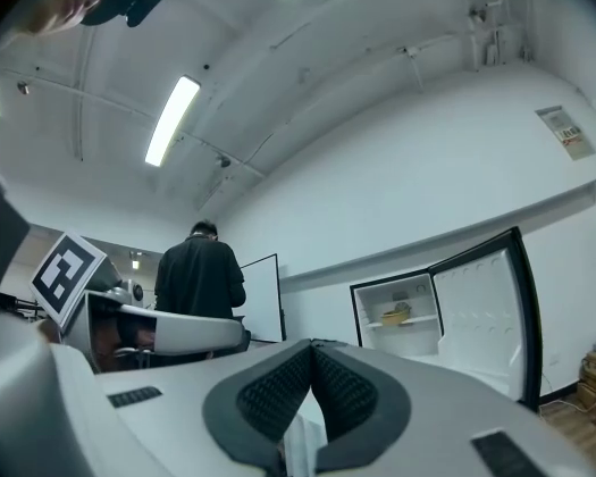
more distant of the surface at (400,165) / the surface at (286,119) - The surface at (286,119)
more distant of the surface at (364,241) / the surface at (190,151) - The surface at (190,151)
more distant of the surface at (453,223) / the surface at (358,224) - The surface at (358,224)
dist the surface at (286,119) to the surface at (358,224) - 1.41 m
Euclidean distance the surface at (400,165) to the surface at (453,223) - 0.63 m
viewer distance to the surface at (434,185) - 1.03 m
est. distance the surface at (364,241) to the surface at (190,151) - 2.41 m
